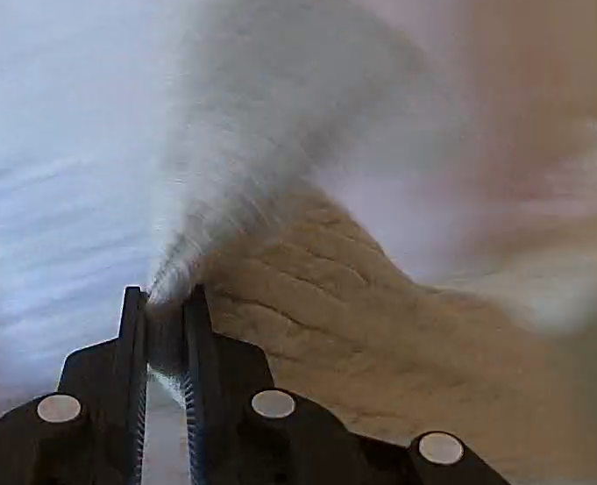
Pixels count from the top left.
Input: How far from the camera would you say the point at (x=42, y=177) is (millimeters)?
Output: 264 mm
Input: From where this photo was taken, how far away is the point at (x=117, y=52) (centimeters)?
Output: 24.0 cm
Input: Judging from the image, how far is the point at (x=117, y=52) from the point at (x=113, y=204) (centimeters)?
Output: 8.0 cm
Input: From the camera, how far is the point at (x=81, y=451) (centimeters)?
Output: 6.4 cm
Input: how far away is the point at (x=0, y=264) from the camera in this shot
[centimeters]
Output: 29.8 cm
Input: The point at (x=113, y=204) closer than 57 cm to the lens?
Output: Yes
